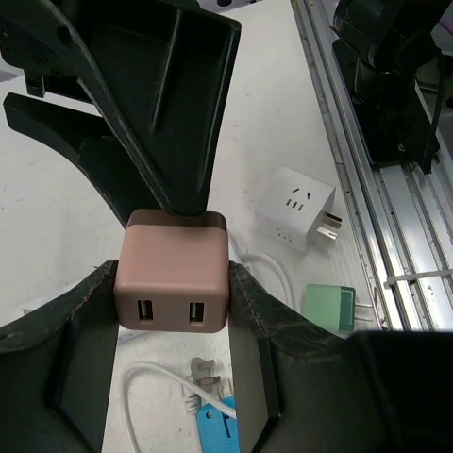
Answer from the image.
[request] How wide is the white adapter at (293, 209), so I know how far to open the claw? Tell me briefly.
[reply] The white adapter at (293, 209): about 3.3 inches.
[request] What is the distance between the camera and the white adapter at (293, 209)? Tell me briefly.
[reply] Close to 14.0 inches.
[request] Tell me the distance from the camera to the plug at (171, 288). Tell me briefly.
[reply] It's roughly 4.9 inches from the lens.
